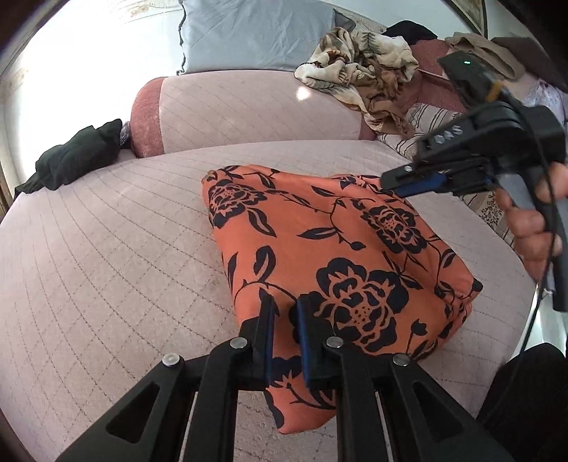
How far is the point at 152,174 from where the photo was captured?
0.372 m

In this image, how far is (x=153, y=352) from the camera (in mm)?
146

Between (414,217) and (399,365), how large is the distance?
20.9 centimetres

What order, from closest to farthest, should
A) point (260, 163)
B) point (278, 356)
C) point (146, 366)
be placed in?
point (278, 356) → point (146, 366) → point (260, 163)

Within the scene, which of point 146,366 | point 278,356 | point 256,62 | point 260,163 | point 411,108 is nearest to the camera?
point 278,356

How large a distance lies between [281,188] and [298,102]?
46.1 cm

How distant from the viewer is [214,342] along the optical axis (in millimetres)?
164

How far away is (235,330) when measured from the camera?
0.573ft

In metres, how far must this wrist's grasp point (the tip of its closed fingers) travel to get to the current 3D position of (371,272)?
0.072

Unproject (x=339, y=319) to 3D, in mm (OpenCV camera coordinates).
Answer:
(36, 48, 131)

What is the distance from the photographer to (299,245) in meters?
0.167

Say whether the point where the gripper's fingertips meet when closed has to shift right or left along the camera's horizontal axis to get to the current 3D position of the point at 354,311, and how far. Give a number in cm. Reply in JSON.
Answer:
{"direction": "right", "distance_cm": 4.8}

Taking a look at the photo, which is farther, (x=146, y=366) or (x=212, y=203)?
(x=212, y=203)

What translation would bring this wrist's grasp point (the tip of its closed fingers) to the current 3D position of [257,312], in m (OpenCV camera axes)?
(-0.015, 0.008, 0.003)

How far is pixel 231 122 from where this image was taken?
0.512 meters

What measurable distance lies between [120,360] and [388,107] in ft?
2.709

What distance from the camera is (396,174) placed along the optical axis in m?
0.160

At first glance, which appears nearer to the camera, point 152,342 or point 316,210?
point 152,342

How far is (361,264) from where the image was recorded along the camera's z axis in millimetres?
158

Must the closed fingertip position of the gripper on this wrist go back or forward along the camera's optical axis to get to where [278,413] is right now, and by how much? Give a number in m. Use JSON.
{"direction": "back", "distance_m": 0.031}

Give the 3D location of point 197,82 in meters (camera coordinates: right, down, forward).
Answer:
(-0.233, -0.446, 0.445)

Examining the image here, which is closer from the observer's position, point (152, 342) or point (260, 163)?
point (152, 342)

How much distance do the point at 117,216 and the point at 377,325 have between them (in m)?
0.363

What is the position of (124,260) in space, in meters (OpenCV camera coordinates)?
(-0.188, 0.019, 0.211)

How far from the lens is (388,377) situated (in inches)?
2.38

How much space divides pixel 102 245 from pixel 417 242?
0.383m

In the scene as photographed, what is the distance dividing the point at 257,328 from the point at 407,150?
72.6 cm
